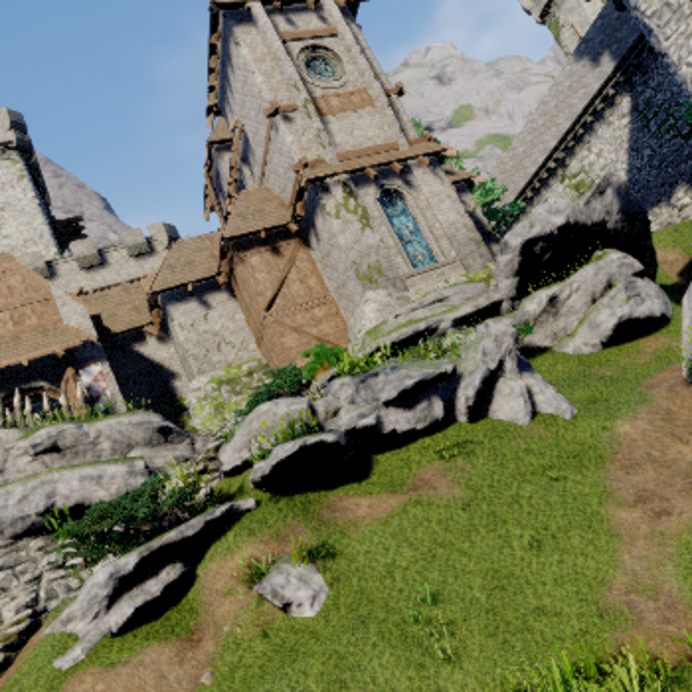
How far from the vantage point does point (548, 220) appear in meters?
21.3

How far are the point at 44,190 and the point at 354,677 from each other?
197ft

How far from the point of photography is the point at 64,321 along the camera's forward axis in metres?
27.9

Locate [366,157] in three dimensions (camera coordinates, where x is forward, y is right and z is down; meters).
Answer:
(26.74, 1.03, -7.96)

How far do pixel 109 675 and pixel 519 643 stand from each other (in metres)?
6.18

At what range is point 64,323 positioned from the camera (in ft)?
91.6

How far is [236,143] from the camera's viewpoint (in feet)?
104

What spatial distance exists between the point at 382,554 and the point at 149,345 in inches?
878

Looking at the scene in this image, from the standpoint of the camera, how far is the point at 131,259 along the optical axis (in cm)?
4533

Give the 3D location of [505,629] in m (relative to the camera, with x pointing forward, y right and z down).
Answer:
(9.18, 2.40, 4.21)

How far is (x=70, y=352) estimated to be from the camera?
27.8 metres

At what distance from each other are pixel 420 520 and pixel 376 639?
8.87 feet

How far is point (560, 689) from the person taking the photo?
757cm

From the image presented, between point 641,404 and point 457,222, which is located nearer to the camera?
point 641,404

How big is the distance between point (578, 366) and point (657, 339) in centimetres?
314

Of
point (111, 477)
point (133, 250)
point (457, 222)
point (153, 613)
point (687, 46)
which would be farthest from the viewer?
point (133, 250)

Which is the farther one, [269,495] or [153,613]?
[269,495]

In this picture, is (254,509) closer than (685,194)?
Yes

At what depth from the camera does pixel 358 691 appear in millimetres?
8893

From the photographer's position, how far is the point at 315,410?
45.9ft

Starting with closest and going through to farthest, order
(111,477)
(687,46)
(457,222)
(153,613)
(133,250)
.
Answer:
(153,613) → (687,46) → (111,477) → (457,222) → (133,250)

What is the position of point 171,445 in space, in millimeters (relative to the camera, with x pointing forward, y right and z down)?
(19938, -4939, 2924)

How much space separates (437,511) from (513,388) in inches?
160
